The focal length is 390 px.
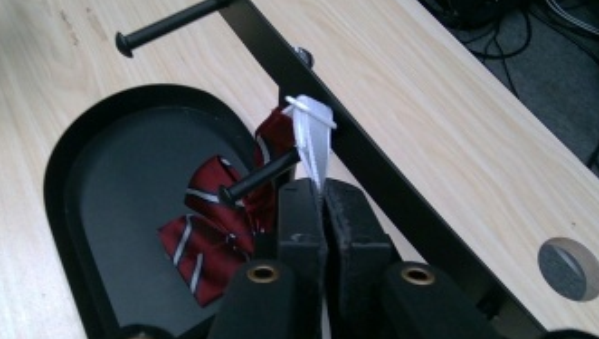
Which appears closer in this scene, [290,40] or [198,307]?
[198,307]

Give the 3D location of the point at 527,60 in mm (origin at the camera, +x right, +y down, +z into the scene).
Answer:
(762, -363, 1364)

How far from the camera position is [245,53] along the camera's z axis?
0.38 m

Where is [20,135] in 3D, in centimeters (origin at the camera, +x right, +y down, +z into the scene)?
(-23.5, -2.9, 31.8)

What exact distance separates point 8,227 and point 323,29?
32.8 cm

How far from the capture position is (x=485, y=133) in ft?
1.18

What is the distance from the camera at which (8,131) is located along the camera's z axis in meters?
0.32

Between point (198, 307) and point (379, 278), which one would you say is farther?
point (198, 307)

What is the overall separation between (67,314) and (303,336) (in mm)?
249

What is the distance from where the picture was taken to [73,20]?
0.38 meters

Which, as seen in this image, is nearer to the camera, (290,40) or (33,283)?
(33,283)

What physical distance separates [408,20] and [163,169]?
29.3 centimetres

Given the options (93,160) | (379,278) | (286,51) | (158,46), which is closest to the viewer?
(379,278)

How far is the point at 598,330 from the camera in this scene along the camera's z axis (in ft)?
0.94

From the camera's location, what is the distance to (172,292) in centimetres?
26.7

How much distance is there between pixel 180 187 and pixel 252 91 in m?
0.11

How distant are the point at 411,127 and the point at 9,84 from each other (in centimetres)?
36.3

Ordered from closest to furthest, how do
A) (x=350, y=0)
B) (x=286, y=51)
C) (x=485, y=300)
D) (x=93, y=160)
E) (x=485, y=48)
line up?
1. (x=485, y=300)
2. (x=286, y=51)
3. (x=93, y=160)
4. (x=350, y=0)
5. (x=485, y=48)

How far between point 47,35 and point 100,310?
27.7 centimetres

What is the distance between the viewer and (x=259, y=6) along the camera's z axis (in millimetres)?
412

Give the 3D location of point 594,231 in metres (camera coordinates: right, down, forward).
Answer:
(0.236, 0.050, 0.325)

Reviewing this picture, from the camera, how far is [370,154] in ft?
0.36

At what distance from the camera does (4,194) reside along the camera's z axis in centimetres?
29.2
